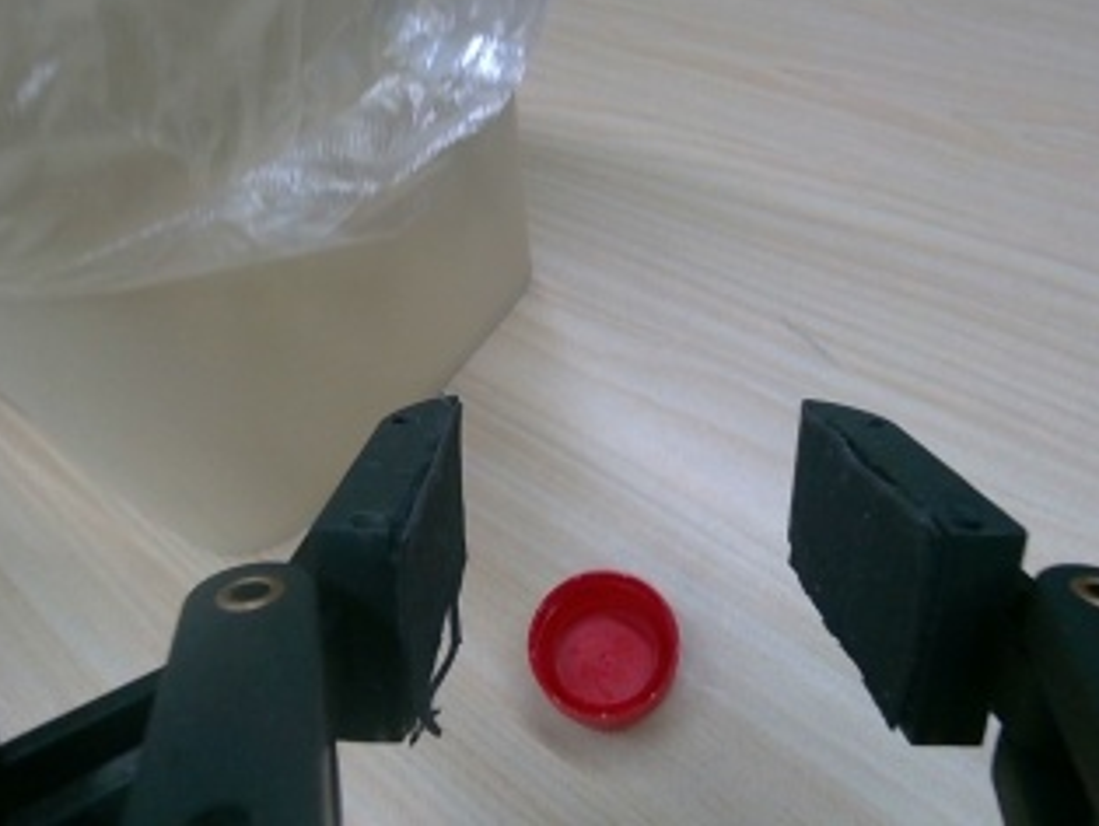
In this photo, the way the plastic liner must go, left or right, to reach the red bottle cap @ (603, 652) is right.
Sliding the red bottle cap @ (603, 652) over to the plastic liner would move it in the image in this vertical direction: up.
